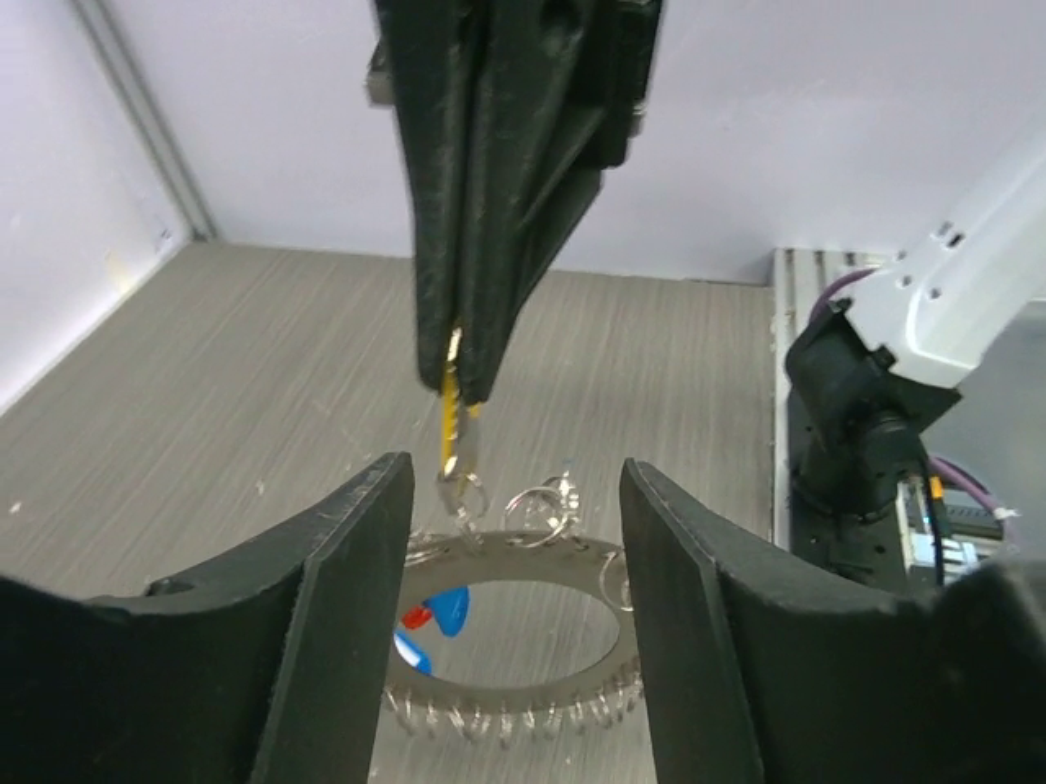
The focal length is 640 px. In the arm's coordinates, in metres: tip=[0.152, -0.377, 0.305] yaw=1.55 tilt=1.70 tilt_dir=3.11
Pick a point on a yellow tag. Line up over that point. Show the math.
Yellow tag: at (448, 409)
Spot straight below the gripper: below the picture
Error right in the picture: about -0.015 m
Error up in the picture: about 0.012 m
Picture right, in the arm's axes = (cos(yaw), sin(yaw)) = (cos(1.55), sin(1.55)) = (0.021, 1.000)
Picture up, in the arm's axes = (-sin(yaw), cos(yaw)) = (-1.000, 0.021)
Move = error right * picture right + error up * picture up = -0.015 * (0.021, 1.000) + 0.012 * (-1.000, 0.021) = (-0.012, -0.015) m
Goal = tip + move = (0.152, -0.377) + (-0.012, -0.015) = (0.140, -0.392) m
Length of the move = sqrt((-0.012)^2 + (-0.015)^2) = 0.019 m
Lined up already (within 0.02 m)? 0.019 < 0.02, so yes
